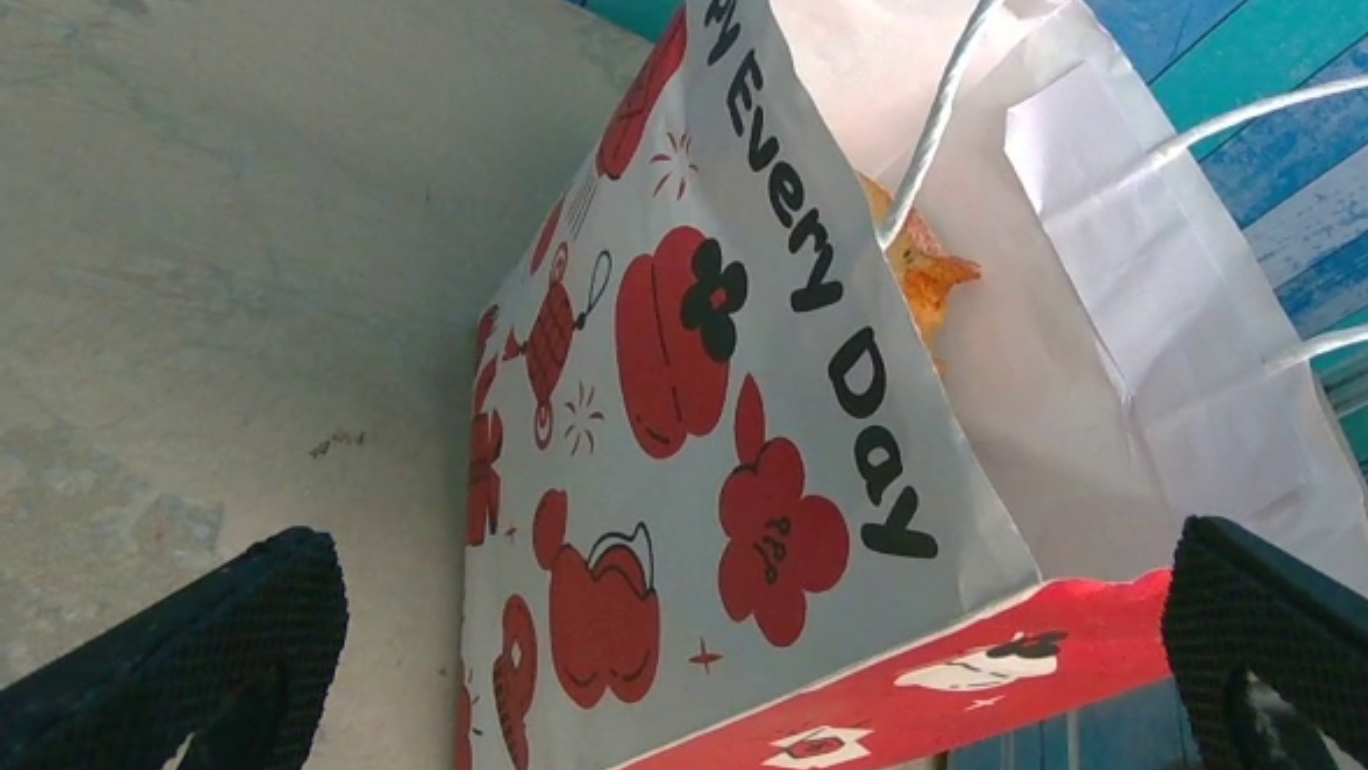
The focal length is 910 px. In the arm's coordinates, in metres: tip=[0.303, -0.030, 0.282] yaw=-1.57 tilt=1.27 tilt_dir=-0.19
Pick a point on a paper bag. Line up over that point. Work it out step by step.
Paper bag: pixel (745, 466)
Where the gripper would land: below the picture
Offset right in the picture ≈ 0.040 m
Offset up in the picture ≈ 0.058 m
Picture right, in the arm's axes = (cos(yaw), sin(yaw)) = (cos(-1.57), sin(-1.57)) = (0.001, -1.000)
Picture up, in the arm's axes = (-sin(yaw), cos(yaw)) = (1.000, 0.001)
Move = offset right * picture right + offset up * picture up = 0.040 * (0.001, -1.000) + 0.058 * (1.000, 0.001) = (0.058, -0.040) m
Goal = tip + move = (0.303, -0.030) + (0.058, -0.040) = (0.361, -0.070) m
Distance to move = sqrt(0.058^2 + (-0.040)^2) = 0.070 m
Lined up before moving (within 0.02 m)? 0.070 >= 0.02, so no
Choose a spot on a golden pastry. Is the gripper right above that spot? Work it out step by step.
Golden pastry: pixel (927, 268)
Where the gripper would land: below the picture
Offset right in the picture ≈ 0.128 m
Offset up in the picture ≈ 0.173 m
Picture right, in the arm's axes = (cos(yaw), sin(yaw)) = (cos(-1.57), sin(-1.57)) = (0.001, -1.000)
Picture up, in the arm's axes = (-sin(yaw), cos(yaw)) = (1.000, 0.001)
Move = offset right * picture right + offset up * picture up = 0.128 * (0.001, -1.000) + 0.173 * (1.000, 0.001) = (0.173, -0.128) m
Goal = tip + move = (0.303, -0.030) + (0.173, -0.128) = (0.476, -0.158) m
Distance to move = sqrt(0.173^2 + (-0.128)^2) = 0.215 m
Lined up (within 0.02 m)? 0.215 >= 0.02, so no
